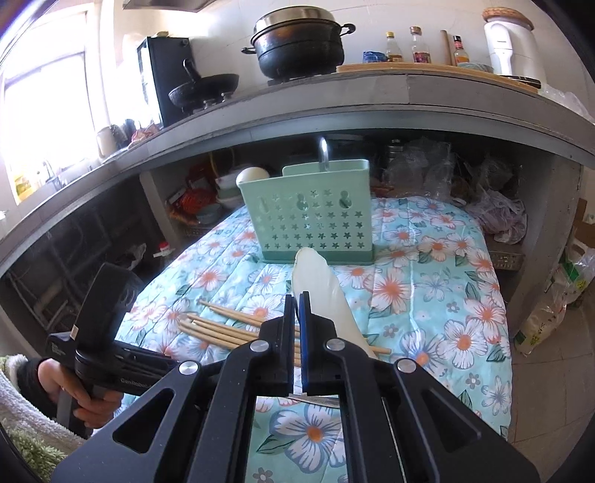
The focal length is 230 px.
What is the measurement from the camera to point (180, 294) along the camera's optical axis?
33.0 cm

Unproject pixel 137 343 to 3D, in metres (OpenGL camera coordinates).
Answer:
(-0.225, -0.139, -0.247)

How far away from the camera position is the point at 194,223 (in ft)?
2.973

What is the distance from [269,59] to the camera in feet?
1.608

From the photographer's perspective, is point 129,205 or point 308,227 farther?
point 129,205

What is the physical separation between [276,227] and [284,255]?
0.172 feet

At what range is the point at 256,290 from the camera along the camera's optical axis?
322mm

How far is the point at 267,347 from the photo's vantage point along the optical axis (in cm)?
7.8

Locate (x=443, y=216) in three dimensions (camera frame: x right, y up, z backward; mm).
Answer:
(296, 58, -386)

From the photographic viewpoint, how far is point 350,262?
332 mm

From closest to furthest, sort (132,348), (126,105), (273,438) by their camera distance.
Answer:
1. (273,438)
2. (132,348)
3. (126,105)

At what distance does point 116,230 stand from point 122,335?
4.001ft

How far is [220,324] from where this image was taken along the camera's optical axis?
27.1cm

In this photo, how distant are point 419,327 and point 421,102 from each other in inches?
13.98

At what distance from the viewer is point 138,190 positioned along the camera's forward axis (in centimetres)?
120.3

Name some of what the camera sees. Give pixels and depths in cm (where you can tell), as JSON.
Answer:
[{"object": "metal utensil handle", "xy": [324, 154], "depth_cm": 26.7}, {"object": "grey counter", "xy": [334, 100], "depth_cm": 35.5}, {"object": "white shell-shaped spoon", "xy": [316, 282]}, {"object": "green star-perforated utensil holder", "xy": [308, 215], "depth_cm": 31.5}, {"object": "black pot", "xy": [297, 40]}, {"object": "pan", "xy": [204, 87], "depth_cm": 63.1}]

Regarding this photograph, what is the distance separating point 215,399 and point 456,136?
0.824 meters

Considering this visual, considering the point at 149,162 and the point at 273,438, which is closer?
the point at 273,438
